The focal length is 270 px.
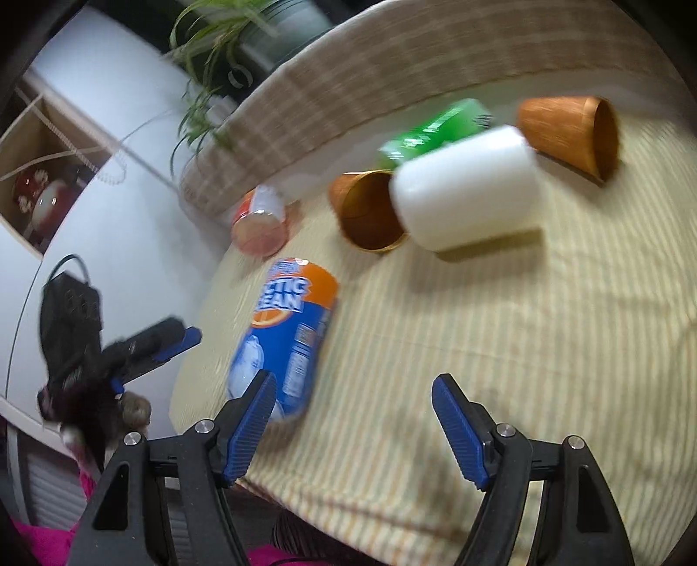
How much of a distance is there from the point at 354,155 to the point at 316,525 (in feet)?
1.398

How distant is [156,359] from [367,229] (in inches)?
8.31

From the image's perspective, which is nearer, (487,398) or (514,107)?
(487,398)

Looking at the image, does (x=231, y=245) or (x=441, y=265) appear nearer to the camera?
(x=441, y=265)

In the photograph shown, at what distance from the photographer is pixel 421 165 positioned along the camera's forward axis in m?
0.162

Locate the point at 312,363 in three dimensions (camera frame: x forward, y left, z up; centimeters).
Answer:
(20.7, 3.2, -4.8)

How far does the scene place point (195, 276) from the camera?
1.799 feet

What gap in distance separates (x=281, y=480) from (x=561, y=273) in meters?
0.266

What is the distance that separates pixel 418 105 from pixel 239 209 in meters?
0.282

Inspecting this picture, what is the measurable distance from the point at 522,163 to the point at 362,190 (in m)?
0.136

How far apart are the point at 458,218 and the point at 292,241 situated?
0.265m

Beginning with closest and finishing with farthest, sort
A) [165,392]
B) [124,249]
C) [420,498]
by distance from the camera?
[420,498], [124,249], [165,392]

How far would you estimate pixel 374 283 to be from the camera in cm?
23.6

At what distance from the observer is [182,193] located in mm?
491

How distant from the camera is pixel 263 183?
1.419 feet

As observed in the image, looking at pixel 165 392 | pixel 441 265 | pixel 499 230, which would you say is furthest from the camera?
pixel 165 392

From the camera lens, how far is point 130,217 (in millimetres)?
415

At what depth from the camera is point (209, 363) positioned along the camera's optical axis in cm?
36.0

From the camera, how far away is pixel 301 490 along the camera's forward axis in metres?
0.173

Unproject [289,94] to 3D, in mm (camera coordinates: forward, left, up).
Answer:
(266, 81, 268)

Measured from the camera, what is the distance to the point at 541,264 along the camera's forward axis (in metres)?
0.151

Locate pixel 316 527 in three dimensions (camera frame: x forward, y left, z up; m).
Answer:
(0.150, 0.027, -0.169)

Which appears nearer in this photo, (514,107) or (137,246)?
(514,107)
